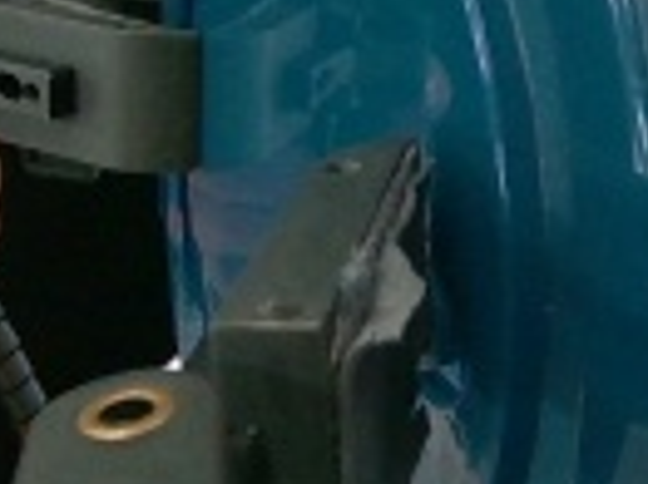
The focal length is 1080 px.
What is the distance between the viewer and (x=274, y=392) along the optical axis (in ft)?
0.222

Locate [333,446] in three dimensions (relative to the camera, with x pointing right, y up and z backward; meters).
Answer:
(0.001, -0.012, -0.068)

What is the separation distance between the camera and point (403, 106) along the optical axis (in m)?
0.109

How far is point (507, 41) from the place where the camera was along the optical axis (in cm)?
8.8

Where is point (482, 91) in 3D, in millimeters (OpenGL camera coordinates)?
(13, 13, -91)

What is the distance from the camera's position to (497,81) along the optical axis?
0.090m

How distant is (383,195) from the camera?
84mm

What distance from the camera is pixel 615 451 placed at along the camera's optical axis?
7.8 cm

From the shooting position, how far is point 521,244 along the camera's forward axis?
86mm

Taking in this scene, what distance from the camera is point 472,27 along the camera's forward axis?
0.092 m

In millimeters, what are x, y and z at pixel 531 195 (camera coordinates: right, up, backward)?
(17, 4, -86)

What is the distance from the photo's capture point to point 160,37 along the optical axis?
18.7cm
